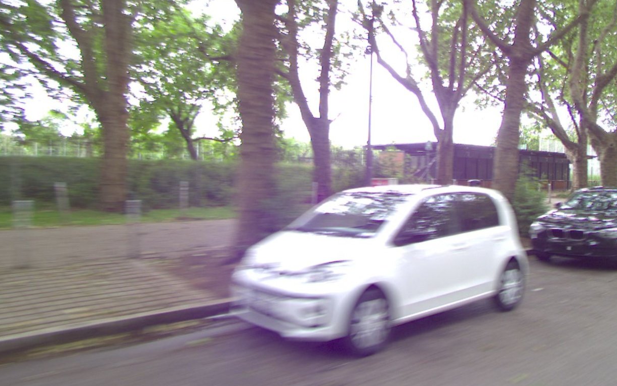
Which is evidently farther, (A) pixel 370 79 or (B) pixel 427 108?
(B) pixel 427 108

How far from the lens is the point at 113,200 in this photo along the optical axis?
43.4ft

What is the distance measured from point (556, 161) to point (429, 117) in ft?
86.3

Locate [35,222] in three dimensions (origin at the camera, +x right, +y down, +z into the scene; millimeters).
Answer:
(-6013, 607, 11314)

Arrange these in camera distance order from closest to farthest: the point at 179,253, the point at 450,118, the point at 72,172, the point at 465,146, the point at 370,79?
the point at 179,253 → the point at 72,172 → the point at 370,79 → the point at 450,118 → the point at 465,146

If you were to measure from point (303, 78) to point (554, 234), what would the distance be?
42.9 feet

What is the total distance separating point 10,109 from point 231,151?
1441 cm

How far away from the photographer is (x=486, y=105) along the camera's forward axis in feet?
105

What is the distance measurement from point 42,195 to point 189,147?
14.1 feet

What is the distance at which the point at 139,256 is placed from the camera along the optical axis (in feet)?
27.0

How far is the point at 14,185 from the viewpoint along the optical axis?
12.9 m

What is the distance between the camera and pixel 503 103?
40.2ft

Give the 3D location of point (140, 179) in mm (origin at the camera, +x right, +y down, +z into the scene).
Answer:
(-4900, -406, 14858)

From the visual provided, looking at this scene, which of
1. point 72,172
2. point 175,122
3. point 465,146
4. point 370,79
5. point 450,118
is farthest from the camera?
point 465,146

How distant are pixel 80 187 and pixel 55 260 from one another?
6.87 m

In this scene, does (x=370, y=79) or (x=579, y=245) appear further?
(x=370, y=79)

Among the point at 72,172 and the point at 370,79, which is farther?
the point at 370,79

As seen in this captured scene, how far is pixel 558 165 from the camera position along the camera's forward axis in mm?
47047

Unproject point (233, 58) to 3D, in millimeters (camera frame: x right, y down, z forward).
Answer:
(-1149, -1996, 7724)

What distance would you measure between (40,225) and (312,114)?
32.1 ft

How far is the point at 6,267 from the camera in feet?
23.4

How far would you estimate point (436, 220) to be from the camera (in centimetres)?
587

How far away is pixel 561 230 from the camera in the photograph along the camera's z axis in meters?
9.09
